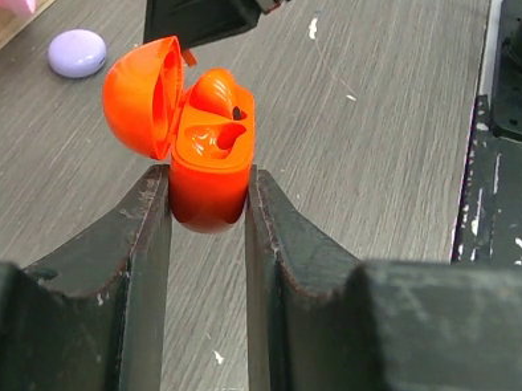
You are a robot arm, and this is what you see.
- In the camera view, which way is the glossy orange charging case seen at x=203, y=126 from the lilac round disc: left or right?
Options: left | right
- right
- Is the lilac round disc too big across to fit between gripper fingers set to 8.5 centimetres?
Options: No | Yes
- No
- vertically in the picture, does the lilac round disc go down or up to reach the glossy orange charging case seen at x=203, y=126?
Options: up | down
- down
